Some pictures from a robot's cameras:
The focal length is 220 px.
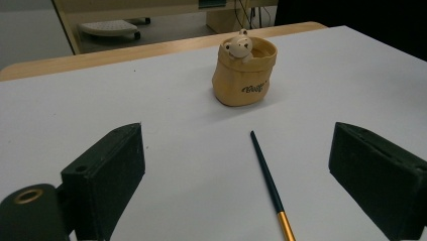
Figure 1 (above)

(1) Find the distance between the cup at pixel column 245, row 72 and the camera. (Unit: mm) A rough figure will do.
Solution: 281 mm
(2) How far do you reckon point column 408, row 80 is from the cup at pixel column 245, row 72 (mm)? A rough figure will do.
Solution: 360 mm
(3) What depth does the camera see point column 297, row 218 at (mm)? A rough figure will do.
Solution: 209 mm
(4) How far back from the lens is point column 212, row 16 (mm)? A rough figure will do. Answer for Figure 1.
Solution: 2022 mm
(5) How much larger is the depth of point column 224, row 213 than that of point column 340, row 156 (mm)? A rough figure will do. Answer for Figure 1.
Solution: 118 mm
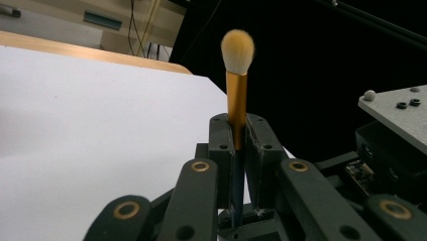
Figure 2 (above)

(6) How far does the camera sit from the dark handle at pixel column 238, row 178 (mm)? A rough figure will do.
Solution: 104 mm
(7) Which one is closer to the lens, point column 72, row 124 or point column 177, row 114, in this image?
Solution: point column 72, row 124
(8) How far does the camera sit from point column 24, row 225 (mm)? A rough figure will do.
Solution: 149 mm
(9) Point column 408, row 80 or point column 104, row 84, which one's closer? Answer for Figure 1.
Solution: point column 104, row 84
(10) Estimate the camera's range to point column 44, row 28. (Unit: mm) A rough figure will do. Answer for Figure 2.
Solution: 1675 mm
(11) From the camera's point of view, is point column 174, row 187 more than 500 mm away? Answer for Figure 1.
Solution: no
